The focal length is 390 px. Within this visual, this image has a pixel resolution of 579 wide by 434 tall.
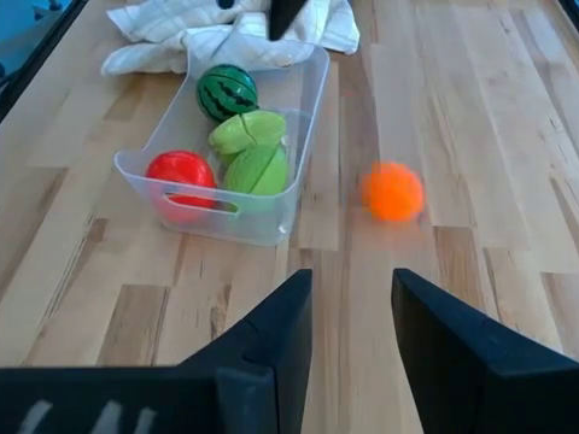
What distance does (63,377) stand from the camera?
36 mm

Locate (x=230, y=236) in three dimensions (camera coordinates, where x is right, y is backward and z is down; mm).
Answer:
(-50, -346, 17)

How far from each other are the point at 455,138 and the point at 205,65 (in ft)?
0.948

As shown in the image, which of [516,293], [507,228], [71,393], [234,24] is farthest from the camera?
[234,24]

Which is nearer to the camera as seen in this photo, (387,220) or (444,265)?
(444,265)

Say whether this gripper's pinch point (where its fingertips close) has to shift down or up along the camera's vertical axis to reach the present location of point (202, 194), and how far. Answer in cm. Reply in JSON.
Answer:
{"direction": "up", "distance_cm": 3.6}

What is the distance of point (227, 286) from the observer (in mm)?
324

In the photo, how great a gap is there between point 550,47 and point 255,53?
1.366ft

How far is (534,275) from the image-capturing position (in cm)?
32.5

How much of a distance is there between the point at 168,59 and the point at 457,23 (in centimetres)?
41.1

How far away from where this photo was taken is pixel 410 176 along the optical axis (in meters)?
0.348

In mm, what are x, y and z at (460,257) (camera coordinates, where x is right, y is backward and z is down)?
(152, -337, 36)

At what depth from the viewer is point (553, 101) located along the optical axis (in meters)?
0.457

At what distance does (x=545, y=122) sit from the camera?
0.436 m

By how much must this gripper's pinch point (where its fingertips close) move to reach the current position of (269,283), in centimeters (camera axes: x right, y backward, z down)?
(-3.5, -21.7, 3.6)

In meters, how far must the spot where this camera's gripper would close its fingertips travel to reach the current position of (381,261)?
0.237

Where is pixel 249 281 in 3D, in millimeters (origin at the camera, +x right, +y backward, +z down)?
(-33, -326, 53)

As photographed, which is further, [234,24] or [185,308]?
[234,24]

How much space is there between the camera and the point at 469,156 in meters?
0.405

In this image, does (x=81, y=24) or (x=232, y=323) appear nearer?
(x=232, y=323)

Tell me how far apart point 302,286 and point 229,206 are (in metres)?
0.226

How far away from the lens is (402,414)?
26.7 cm

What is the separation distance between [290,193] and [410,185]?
114mm

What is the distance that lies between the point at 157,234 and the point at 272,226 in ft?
0.342

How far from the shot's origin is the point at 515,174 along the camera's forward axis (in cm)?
39.1

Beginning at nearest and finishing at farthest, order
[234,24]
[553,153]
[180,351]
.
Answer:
[180,351]
[553,153]
[234,24]

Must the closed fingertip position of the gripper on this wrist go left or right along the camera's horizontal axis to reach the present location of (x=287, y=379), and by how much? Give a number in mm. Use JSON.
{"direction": "left", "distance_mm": 19}
